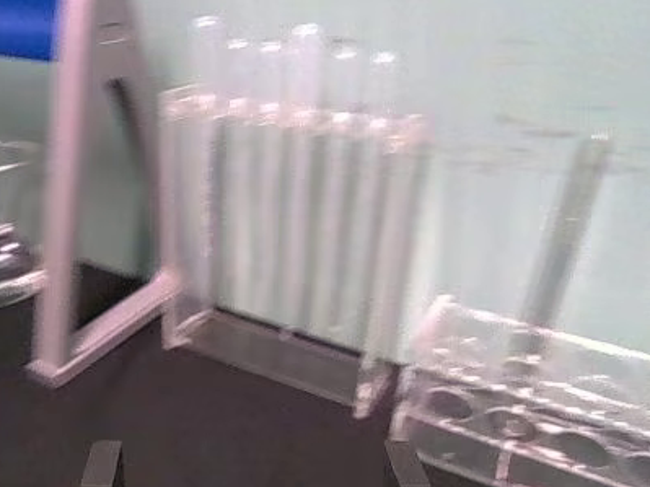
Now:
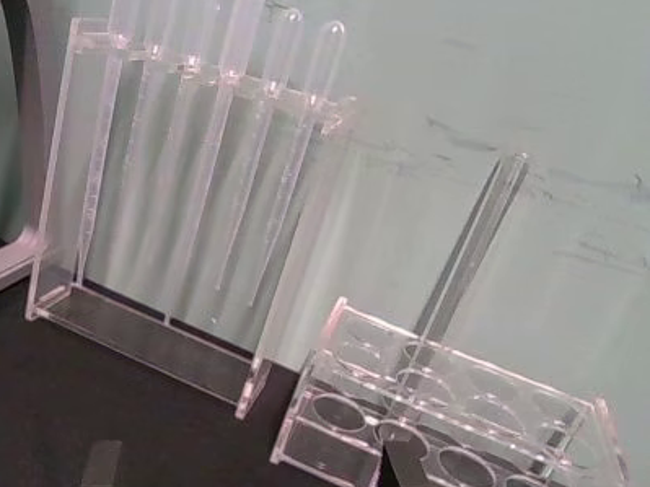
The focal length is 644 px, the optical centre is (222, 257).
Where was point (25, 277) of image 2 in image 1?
[164, 311]
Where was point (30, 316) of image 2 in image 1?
[166, 346]
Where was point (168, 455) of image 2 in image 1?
[294, 455]
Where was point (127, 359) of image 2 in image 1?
[255, 373]
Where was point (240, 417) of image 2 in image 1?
[359, 417]
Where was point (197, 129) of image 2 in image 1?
[289, 162]
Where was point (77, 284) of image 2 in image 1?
[210, 311]
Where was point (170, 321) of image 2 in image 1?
[293, 335]
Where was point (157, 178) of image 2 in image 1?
[261, 210]
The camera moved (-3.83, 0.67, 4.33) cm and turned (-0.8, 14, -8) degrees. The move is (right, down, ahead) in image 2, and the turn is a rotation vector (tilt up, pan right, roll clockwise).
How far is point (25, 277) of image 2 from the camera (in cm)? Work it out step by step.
Match in image 1: (164, 311)
Lens distortion: small
With the camera's turn undone = (164, 311) rotated by (0.8, -14, 8) degrees = (-8, 284)
Shift in x = -8 − 25 = -33 px
Pixels from centre = -8 − 222 = -230 px
Depth = (focal length × move right − pixels from centre × move ahead) / shift = (644 × (-3.83) − (-230) × 4.33) / (-33) = (-2466.52 − (-995.9)) / (-33) = -1470.62 / (-33) = 44.6 cm
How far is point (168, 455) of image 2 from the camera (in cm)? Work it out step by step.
Match in image 1: (294, 455)
Lens distortion: small
With the camera's turn undone = (294, 455) rotated by (0.8, -14, 8) degrees = (108, 444)
Shift in x = 108 − 168 = -60 px
Pixels from centre = 108 − 222 = -114 px
Depth = (focal length × move right − pixels from centre × move ahead) / shift = (644 × (-3.83) − (-114) × 4.33) / (-60) = (-2466.52 − (-493.62)) / (-60) = -1972.9 / (-60) = 32.9 cm
